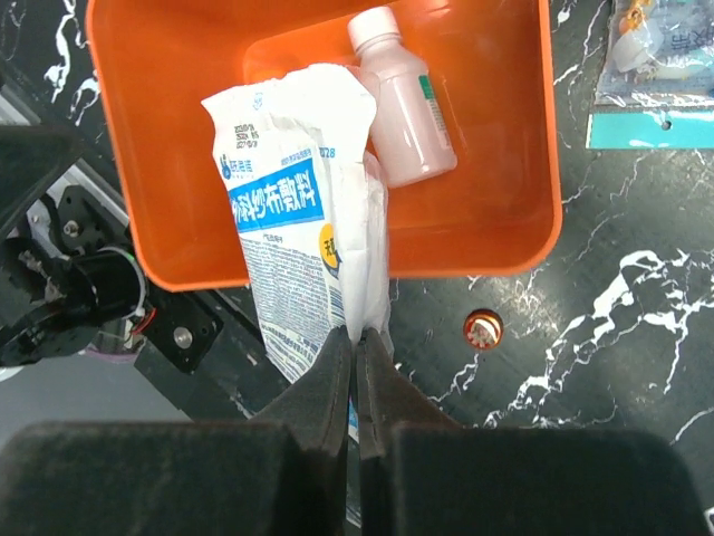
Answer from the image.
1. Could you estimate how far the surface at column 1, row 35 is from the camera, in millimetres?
440
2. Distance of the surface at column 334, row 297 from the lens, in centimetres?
14.3
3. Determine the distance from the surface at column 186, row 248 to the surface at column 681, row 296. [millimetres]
292
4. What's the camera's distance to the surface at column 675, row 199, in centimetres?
27.0
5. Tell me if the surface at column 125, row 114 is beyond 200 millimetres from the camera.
yes
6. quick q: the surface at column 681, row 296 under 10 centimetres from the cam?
no
